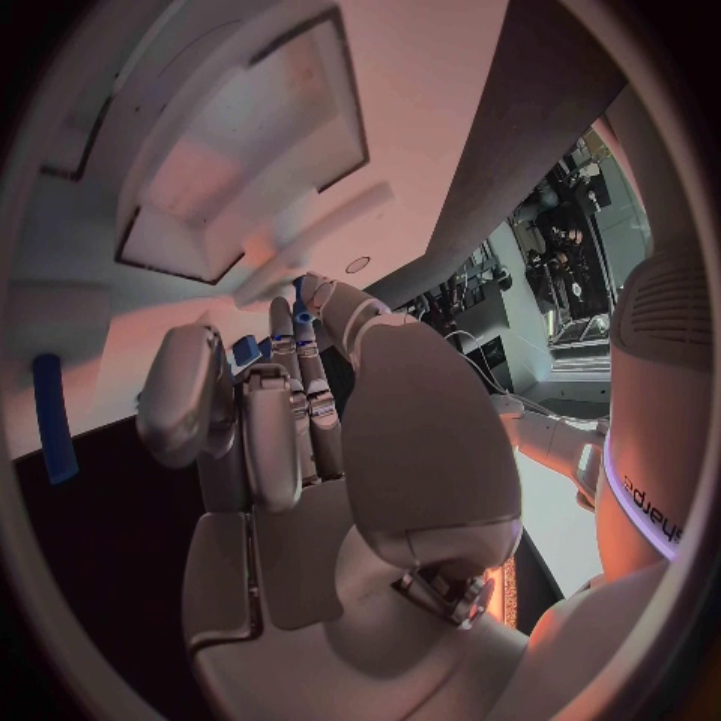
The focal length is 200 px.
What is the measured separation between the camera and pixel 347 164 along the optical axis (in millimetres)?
50

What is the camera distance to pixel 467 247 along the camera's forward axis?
326 mm

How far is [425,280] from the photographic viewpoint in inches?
17.50

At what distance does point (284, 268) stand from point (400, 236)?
10.4cm

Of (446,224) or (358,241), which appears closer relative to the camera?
(358,241)

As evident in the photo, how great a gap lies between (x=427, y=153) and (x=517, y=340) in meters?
3.388

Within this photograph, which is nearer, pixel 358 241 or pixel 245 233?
pixel 245 233

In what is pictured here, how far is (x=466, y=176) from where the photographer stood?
0.116 m

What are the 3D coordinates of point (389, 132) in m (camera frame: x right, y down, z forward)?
(0.014, -0.074, 0.062)

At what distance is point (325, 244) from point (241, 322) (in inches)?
3.44

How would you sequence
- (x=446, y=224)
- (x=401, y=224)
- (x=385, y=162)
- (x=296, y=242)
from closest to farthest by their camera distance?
(x=385, y=162), (x=296, y=242), (x=401, y=224), (x=446, y=224)

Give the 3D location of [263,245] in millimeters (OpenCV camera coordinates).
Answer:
(-47, -47, 91)

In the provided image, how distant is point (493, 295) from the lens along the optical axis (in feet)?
4.196

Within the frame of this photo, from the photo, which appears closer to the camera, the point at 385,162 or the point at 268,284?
the point at 385,162

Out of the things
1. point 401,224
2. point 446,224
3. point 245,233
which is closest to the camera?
point 245,233

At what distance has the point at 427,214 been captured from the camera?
0.144 m

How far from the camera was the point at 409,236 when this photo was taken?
0.171m

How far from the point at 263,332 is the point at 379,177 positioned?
15.2cm

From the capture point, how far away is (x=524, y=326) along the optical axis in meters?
2.405

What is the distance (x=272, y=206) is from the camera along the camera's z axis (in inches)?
2.15

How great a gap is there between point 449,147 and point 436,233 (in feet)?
0.444

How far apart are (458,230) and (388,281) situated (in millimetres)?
122

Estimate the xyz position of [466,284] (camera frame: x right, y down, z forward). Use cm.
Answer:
(80.3, -43.0, 129.3)
